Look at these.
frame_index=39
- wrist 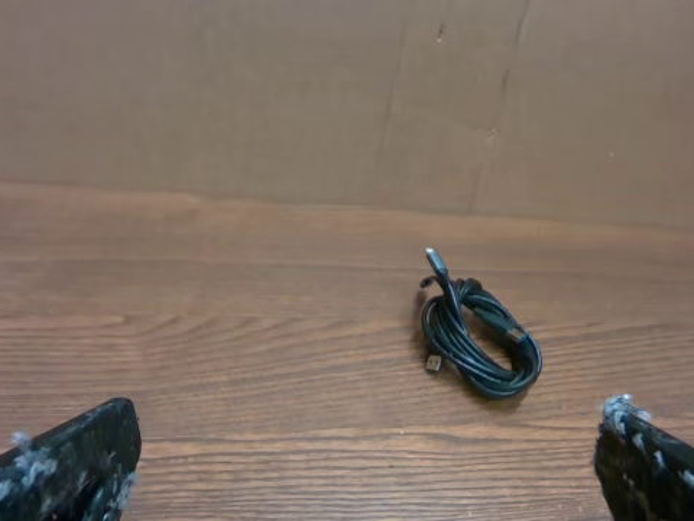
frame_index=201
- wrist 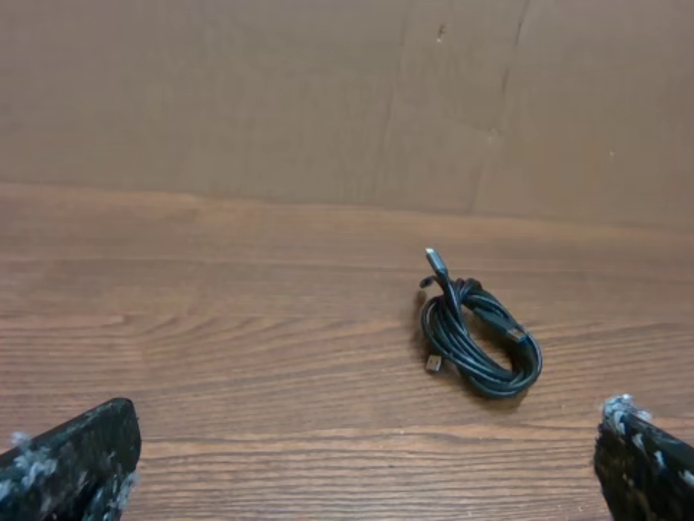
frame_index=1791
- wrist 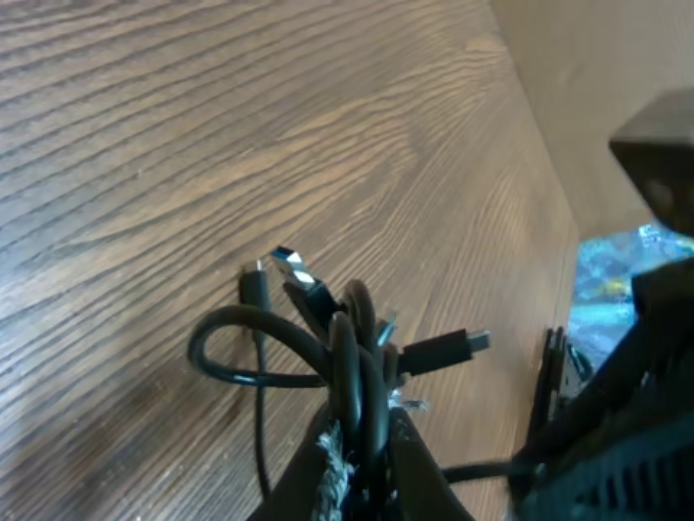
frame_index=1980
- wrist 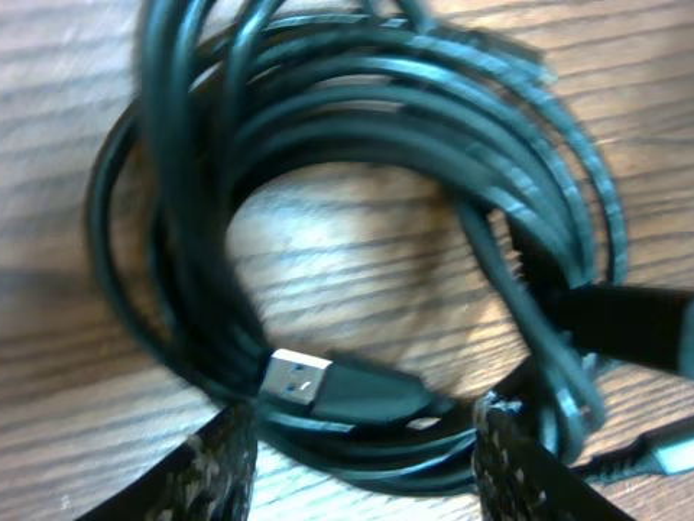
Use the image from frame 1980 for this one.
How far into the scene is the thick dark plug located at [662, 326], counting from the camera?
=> 8.9cm
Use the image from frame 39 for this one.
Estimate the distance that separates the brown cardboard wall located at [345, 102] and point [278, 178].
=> 12.7cm
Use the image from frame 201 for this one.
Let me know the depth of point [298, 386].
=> 33.6cm
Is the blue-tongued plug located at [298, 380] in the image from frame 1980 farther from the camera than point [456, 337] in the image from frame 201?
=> no
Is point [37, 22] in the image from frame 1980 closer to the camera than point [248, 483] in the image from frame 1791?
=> yes
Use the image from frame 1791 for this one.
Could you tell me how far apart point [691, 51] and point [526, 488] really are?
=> 84.6cm
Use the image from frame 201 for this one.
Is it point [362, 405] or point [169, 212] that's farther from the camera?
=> point [169, 212]
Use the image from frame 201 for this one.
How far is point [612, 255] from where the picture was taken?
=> 60.6cm
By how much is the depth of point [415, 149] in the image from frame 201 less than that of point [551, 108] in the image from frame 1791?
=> 21.2cm
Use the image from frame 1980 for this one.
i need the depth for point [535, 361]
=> 11.1cm
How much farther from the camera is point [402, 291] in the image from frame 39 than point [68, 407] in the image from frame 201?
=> 16.5cm
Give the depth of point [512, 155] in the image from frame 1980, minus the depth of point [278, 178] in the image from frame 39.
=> -48.8cm
